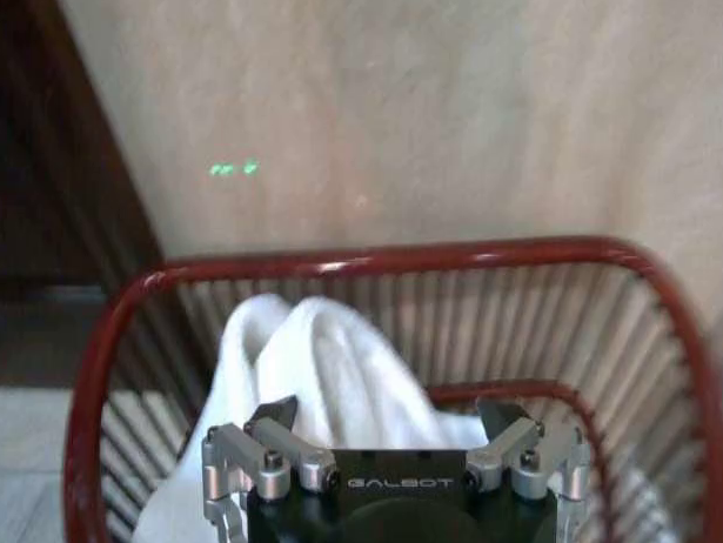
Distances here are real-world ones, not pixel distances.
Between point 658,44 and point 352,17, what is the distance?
178 mm

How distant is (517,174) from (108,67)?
10.63 inches

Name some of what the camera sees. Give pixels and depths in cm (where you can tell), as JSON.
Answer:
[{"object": "hamper", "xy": [376, 261], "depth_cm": 27.1}, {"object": "towel", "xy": [306, 382]}]

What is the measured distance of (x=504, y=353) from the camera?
0.35 m

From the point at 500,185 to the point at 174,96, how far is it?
22.2 centimetres

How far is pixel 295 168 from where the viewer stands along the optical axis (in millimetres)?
268

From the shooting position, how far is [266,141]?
25.8 cm

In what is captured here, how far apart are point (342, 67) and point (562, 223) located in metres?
0.18

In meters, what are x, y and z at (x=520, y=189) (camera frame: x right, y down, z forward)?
(0.113, -0.044, 0.271)

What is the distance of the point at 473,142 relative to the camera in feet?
0.83

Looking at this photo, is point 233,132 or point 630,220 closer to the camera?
point 233,132

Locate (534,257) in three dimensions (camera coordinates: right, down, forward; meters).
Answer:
(0.125, -0.007, 0.274)

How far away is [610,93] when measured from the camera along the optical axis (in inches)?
9.25

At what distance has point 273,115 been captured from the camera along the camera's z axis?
9.86 inches

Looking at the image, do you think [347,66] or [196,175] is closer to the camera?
[347,66]

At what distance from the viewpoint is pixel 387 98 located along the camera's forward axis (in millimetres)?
241

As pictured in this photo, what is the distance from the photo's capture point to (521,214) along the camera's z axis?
282 mm
